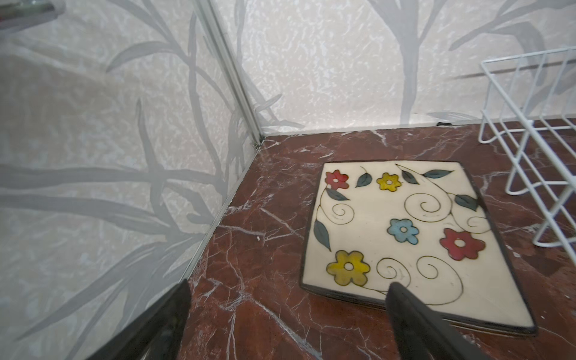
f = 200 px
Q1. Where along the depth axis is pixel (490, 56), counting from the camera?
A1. roughly 36.1 centimetres

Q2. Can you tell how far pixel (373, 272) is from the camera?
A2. roughly 23.6 centimetres

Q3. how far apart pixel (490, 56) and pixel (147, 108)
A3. roughly 60.3 centimetres

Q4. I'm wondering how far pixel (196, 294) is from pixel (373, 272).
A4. roughly 26.4 centimetres

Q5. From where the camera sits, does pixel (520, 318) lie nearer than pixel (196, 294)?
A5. yes

